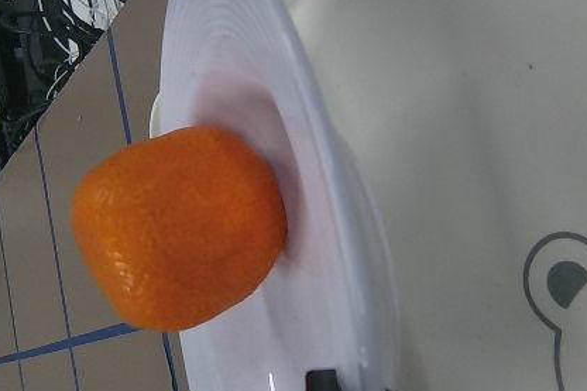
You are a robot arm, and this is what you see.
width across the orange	6.8 centimetres.
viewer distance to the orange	20.5 centimetres.
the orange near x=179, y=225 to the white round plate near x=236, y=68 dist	5.5 centimetres.
